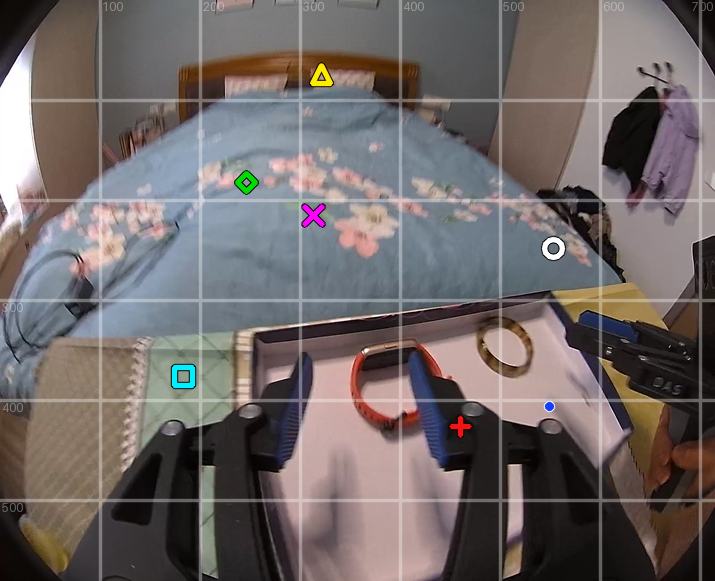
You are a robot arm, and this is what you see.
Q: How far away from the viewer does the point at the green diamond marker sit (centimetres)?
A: 48.7 cm
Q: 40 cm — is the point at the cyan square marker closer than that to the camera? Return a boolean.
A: true
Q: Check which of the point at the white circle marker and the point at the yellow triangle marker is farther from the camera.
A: the point at the yellow triangle marker
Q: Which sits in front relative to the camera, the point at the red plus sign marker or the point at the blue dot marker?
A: the point at the red plus sign marker
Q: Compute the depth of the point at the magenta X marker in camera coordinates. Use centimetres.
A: 43.0 cm
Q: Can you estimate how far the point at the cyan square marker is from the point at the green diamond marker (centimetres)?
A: 42.9 cm
